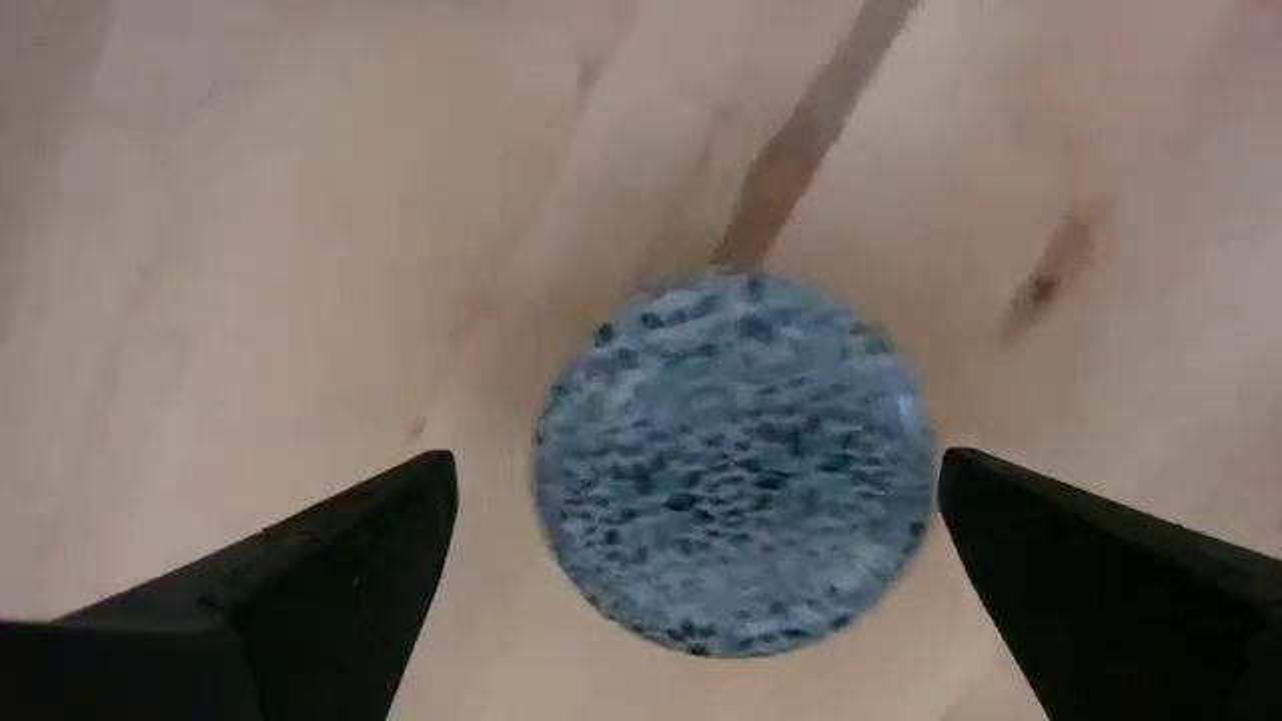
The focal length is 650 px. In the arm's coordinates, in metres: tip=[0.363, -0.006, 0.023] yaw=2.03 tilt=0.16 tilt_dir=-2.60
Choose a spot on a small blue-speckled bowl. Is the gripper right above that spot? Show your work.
Small blue-speckled bowl: pixel (732, 465)
Spot straight below the gripper: (706, 479)
Offset right in the image ≈ 0.003 m
Offset up in the image ≈ 0.008 m
Image right, in the arm's axes = (cos(yaw), sin(yaw)) = (cos(2.03), sin(2.03)) = (-0.443, 0.896)
Image up, in the arm's axes = (-sin(yaw), cos(yaw)) = (-0.896, -0.443)
Move = offset right × image right + offset up × image up = 0.003 × (-0.443, 0.896) + 0.008 × (-0.896, -0.443) = (-0.008, -0.001) m
Goal = tip + move = (0.363, -0.006) + (-0.008, -0.001) = (0.355, -0.007) m
Distance to move = √((-0.008)² + (-0.001)²) = 0.008 m
Lined up (within 0.02 m)? 0.008 < 0.02, so yes
